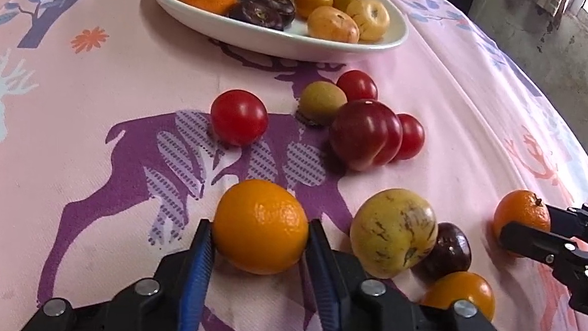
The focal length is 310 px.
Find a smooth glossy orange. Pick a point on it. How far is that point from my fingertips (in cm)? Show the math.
Where the fingertips would meet: pixel (258, 233), depth ≈ 13.1 cm
Smooth glossy orange: pixel (260, 226), depth ≈ 10.5 cm
Forward = object depth − fingertip depth = 10.5 − 13.1 = -2.6 cm
Right of the fingertips ≈ 0.1 cm
Down from the fingertips ≈ -0.9 cm
Straight-line distance = √(forward² + right² + down²) = √((-2.6)² + 0.1² + (-0.9)²) = 2.8 cm
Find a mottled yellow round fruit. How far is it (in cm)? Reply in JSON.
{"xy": [394, 232], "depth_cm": 11.4}
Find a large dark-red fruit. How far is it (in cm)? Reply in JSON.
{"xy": [362, 134], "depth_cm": 15.1}
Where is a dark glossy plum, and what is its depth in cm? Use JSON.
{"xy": [449, 248], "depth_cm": 12.5}
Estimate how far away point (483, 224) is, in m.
0.17
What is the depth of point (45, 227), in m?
0.12
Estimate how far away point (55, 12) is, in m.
0.23
